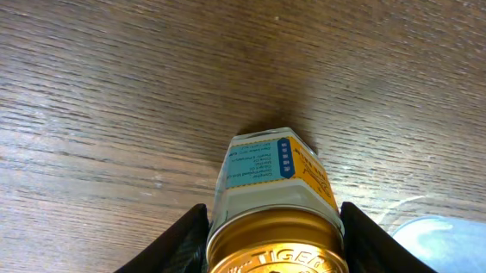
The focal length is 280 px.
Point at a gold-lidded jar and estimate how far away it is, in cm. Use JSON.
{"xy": [278, 239], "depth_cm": 6.8}
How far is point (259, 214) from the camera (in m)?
0.073
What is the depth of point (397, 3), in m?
0.091
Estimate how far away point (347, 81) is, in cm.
10.3
